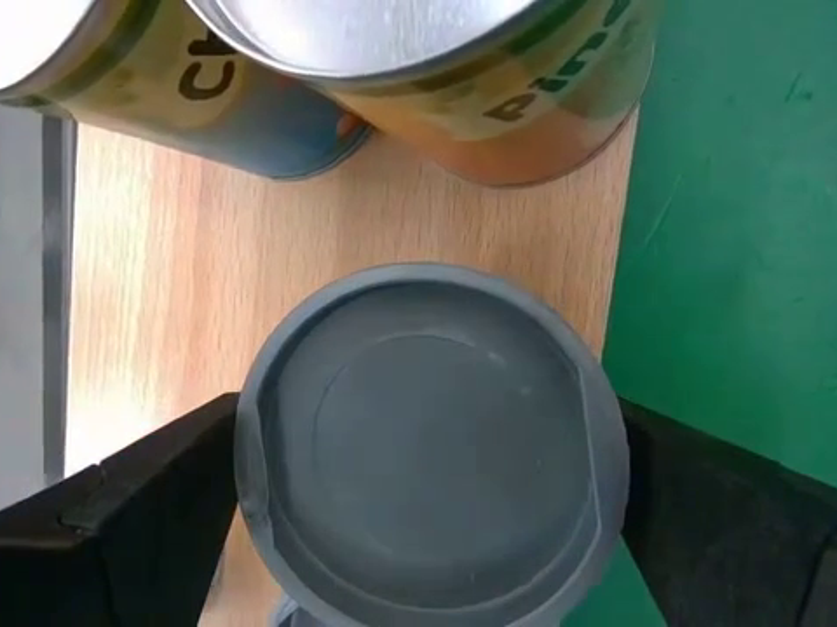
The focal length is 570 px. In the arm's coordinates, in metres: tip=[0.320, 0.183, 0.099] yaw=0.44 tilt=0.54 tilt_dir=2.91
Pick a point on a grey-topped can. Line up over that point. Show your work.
Grey-topped can: at (431, 443)
Spot straight below the gripper: (421, 417)
Error right in the image ≈ 0.006 m
Error up in the image ≈ -0.002 m
Image right, in the arm's axes = (cos(yaw), sin(yaw)) = (cos(0.44), sin(0.44)) = (0.905, 0.426)
Image up, in the arm's axes = (-sin(yaw), cos(yaw)) = (-0.426, 0.905)
Move = error right · image right + error up · image up = 0.006 · (0.905, 0.426) + (-0.002) · (-0.426, 0.905) = (0.006, 0.001) m
New position = tip + move = (0.320, 0.183) + (0.006, 0.001) = (0.326, 0.184) m
Length of the move = √(0.006² + 0.001²) = 0.006 m
Already lined up (within 0.02 m)? 0.006 < 0.02, so yes
